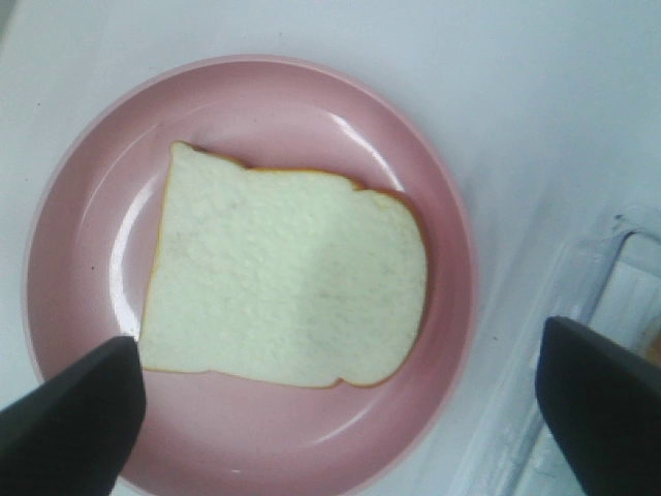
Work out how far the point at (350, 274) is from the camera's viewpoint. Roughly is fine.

In this image, the depth of the point at (350, 274) is roughly 10 in.

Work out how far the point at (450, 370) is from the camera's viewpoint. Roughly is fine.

In this image, the depth of the point at (450, 370) is roughly 9 in.

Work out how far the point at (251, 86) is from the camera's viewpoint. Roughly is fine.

In this image, the depth of the point at (251, 86) is roughly 10 in.

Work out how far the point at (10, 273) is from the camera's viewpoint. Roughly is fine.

In this image, the depth of the point at (10, 273) is roughly 11 in.

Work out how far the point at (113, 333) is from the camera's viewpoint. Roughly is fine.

In this image, the depth of the point at (113, 333) is roughly 10 in.

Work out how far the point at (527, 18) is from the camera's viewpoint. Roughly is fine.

In this image, the depth of the point at (527, 18) is roughly 11 in.

